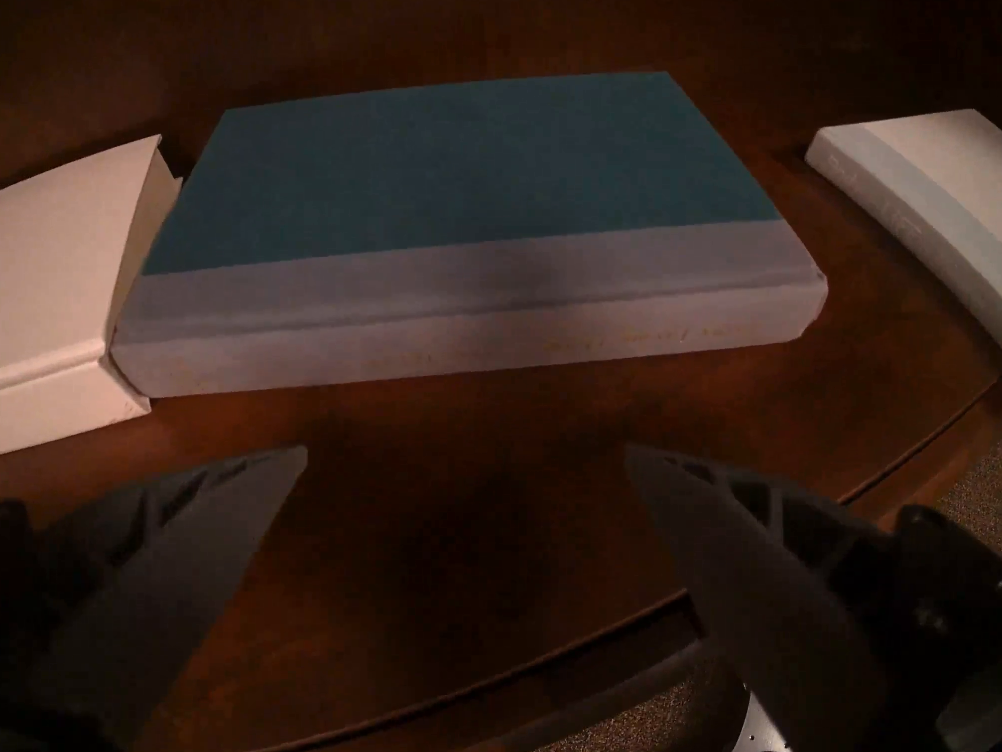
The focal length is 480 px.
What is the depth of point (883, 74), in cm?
32.3
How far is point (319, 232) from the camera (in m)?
0.175
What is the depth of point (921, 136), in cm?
22.8
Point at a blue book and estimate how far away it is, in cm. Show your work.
Position in the image: (545, 219)
Endpoints: (148, 255), (769, 200)
Apparent size = √((769 − 148)² + (255 − 200)²) = 623 px
Physical size ≈ 23.7 cm
Distance = focal length × physical size ÷ apparent size = 480 × 23.7 ÷ 623 = 18.3 cm
